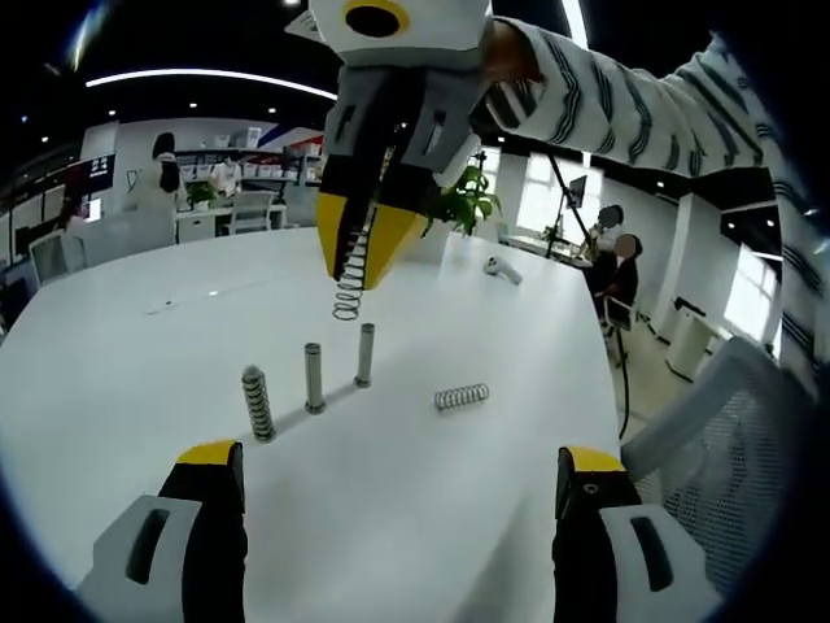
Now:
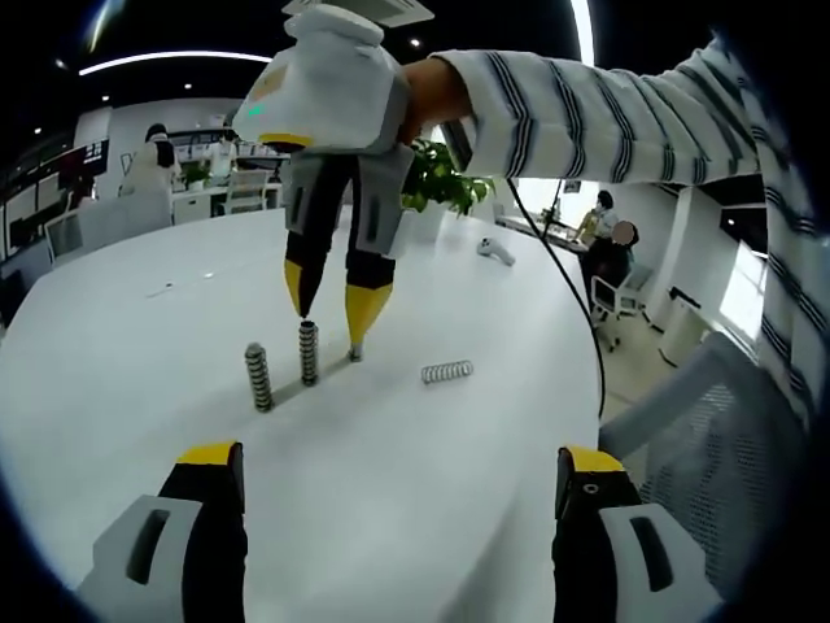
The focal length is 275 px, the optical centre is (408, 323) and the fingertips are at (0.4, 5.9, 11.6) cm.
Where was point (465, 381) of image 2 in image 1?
[481, 406]
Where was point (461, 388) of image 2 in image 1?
[476, 413]
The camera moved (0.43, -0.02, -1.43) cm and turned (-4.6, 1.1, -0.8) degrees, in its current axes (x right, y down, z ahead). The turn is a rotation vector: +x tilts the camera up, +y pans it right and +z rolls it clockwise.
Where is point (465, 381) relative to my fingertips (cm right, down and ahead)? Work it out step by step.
Same point in image 1: (481, 406)
Lens distortion: small
Corrected for the turn = (481, 406) rotated by (4.6, -1.1, 0.8) degrees = (473, 383)
Disparity in x = 473 − 465 = 8 px, too small to triangulate
Depth by eye ≈ 26.5 cm
Right of the camera ≈ 5.7 cm
Down from the camera ≈ 5.8 cm
From the fingertips = (right, down, depth) − fingertips = (5.7, 5.8, 26.5) − (0.4, 5.9, 11.6) = (5.3, -0.1, 14.9) cm
If I closed now, would that point be between the fingertips? no
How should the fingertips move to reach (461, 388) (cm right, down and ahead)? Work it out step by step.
Same point in image 1: (476, 413)
Lens distortion: small
Corrected for the turn = (476, 413) rotated by (4.6, -1.1, 0.8) degrees = (468, 390)
Disparity in x = 468 − 461 = 7 px, too small to triangulate
Depth by eye ≈ 25.5 cm
Right of the camera ≈ 5.1 cm
Down from the camera ≈ 6.2 cm
From the fingertips = (right, down, depth) − fingertips = (5.1, 6.2, 25.5) − (0.4, 5.9, 11.6) = (4.7, 0.3, 13.9) cm
If I closed now, would that point be between the fingertips? no
